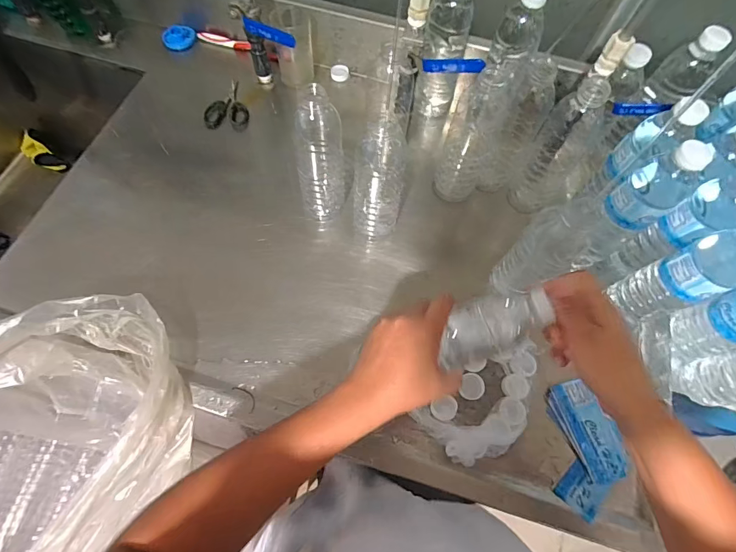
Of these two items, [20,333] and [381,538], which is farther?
[20,333]

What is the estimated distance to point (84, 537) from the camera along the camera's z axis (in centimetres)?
41.1

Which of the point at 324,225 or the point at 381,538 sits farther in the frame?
the point at 324,225

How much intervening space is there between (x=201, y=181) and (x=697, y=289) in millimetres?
711

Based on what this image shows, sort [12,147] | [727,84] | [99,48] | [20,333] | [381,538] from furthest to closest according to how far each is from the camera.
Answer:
[12,147]
[99,48]
[727,84]
[20,333]
[381,538]

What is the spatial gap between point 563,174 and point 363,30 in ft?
1.340

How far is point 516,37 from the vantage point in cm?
52.4

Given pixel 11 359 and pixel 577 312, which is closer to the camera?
pixel 577 312

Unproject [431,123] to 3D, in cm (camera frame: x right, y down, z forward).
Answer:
(10.8, -26.1, 67.4)

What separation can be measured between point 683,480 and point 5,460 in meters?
0.929

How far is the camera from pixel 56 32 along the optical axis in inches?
30.00

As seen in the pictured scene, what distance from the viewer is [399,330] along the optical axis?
1.187 ft

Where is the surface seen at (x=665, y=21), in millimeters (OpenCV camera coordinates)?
(429, -367, 570)

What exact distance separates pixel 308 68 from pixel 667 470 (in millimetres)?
706

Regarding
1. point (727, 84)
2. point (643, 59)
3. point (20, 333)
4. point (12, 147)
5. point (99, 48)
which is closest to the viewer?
point (20, 333)

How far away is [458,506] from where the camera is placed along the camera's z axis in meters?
0.409

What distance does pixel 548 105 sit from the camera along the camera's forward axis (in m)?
0.476

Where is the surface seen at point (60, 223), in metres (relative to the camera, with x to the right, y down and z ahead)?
(-0.466, -0.079, 0.600)

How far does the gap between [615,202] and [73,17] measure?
0.928m

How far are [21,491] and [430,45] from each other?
0.940 metres

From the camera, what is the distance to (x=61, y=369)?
49.9 cm

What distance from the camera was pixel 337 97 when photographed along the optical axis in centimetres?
70.8

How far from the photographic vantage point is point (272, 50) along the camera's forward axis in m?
0.663
